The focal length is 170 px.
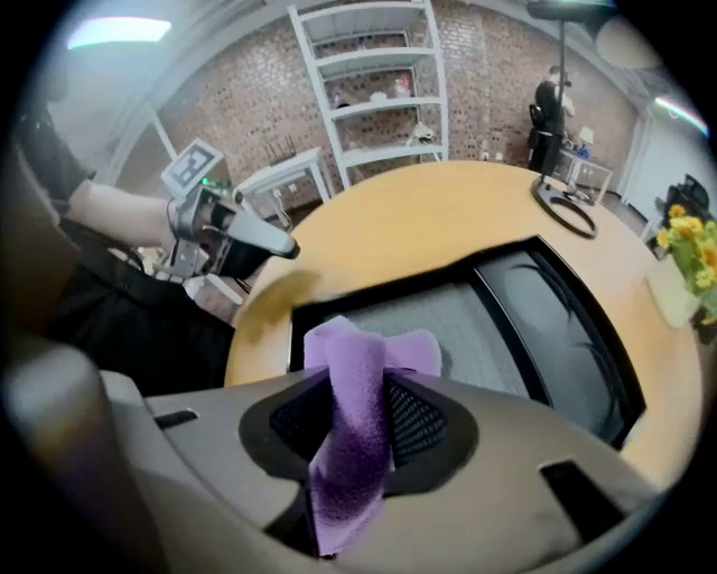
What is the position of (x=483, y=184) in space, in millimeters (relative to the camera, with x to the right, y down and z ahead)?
(282, -225, 301)

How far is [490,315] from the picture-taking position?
145 millimetres

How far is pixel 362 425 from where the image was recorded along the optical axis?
84 mm

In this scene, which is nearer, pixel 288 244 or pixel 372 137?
pixel 288 244

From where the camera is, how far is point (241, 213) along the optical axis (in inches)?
5.93

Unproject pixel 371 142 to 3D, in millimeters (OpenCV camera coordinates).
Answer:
(135, -1625, 1620)

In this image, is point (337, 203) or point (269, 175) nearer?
point (337, 203)

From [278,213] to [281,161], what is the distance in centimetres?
69.6

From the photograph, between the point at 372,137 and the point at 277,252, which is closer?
the point at 277,252

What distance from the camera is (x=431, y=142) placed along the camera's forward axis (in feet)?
3.918

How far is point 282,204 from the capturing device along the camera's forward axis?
2.162 meters

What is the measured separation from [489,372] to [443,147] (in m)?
1.795

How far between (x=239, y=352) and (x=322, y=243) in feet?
0.696

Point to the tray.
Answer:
[582, 336]

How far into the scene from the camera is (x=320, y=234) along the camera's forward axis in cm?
30.7

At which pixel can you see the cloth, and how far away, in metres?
(356,416), 0.086 metres

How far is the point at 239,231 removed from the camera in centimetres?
15.3

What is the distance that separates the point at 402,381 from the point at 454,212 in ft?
0.910

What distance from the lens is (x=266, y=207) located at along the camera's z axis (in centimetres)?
220.0
